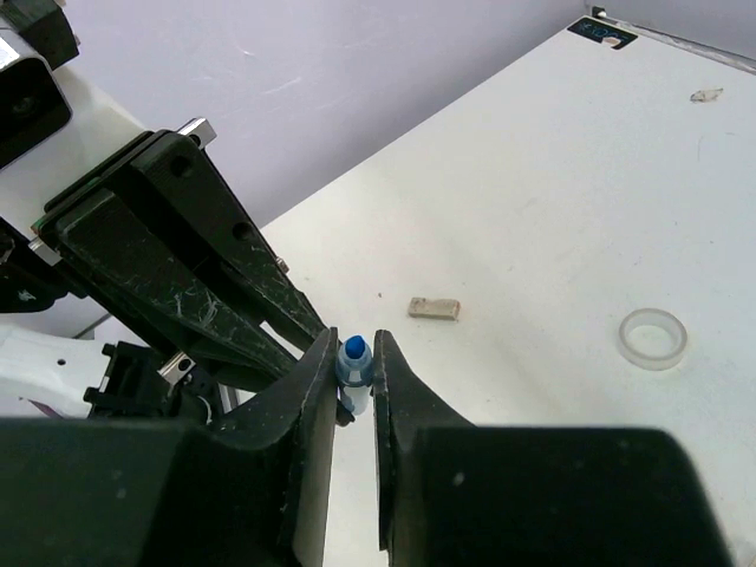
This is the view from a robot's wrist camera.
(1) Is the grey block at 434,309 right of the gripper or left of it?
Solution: right
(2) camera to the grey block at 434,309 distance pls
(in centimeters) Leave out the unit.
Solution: 50.1
